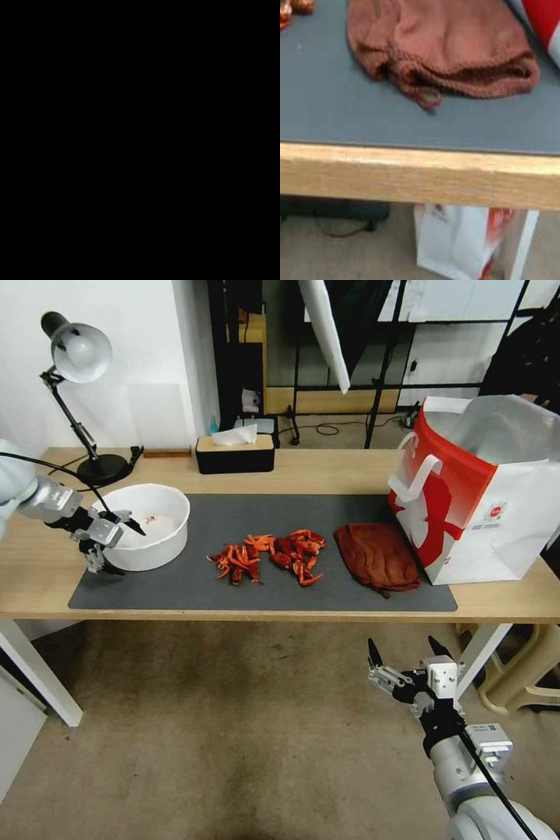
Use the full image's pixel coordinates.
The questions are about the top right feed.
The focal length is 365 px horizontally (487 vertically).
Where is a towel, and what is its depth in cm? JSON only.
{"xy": [439, 40], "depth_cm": 30.5}
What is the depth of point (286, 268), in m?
1.178
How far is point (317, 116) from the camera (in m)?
0.245
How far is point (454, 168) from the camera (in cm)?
21.2
